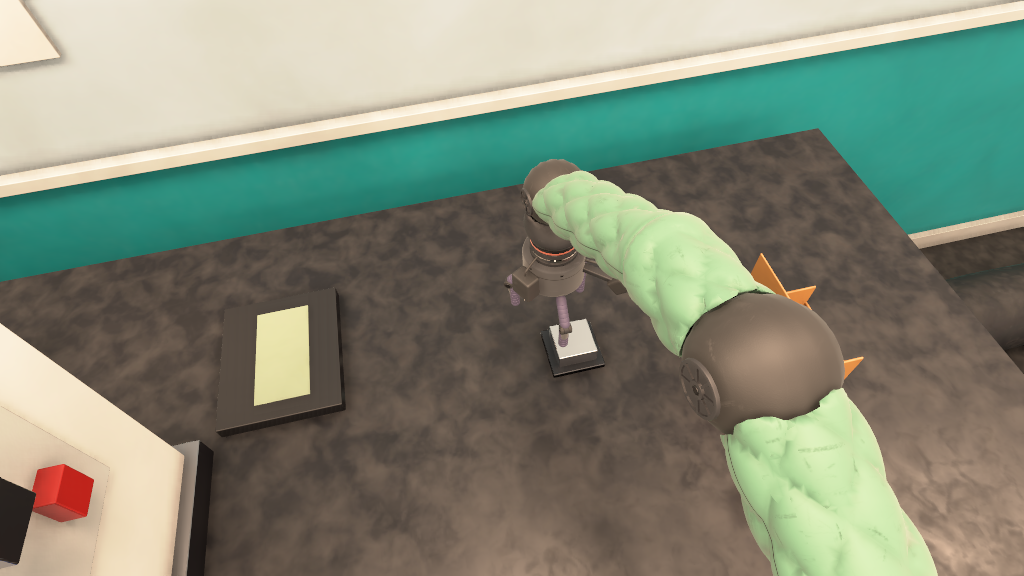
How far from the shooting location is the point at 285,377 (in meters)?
0.969

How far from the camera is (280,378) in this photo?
969 millimetres

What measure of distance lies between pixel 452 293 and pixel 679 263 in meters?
0.711

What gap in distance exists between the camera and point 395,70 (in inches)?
47.22

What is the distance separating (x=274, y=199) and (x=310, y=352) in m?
0.534

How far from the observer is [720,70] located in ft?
4.385

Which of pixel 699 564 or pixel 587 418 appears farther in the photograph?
pixel 587 418

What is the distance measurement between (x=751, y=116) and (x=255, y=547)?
4.717ft

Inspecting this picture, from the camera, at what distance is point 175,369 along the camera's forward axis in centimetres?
101.8

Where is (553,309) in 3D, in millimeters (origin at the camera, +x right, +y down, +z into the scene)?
(75, 39, 1061)

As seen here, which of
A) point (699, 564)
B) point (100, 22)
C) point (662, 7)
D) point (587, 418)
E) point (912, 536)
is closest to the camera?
point (912, 536)

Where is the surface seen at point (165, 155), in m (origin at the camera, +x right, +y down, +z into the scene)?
(-0.711, -0.272, 1.200)

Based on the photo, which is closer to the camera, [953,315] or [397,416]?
[397,416]

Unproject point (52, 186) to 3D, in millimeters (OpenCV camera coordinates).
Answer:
(-938, -207, 1193)

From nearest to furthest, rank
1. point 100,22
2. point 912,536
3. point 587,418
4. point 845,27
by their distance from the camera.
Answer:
point 912,536 → point 587,418 → point 100,22 → point 845,27

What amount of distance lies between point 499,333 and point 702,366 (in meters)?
0.679

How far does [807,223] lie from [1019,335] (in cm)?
118.0

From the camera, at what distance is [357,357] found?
1.018m

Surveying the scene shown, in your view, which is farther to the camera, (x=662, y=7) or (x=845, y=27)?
(x=845, y=27)

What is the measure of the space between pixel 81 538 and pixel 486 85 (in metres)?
1.045

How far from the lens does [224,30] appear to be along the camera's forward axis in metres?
1.062

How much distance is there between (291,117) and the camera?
48.49 inches

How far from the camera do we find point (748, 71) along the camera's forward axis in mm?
1383
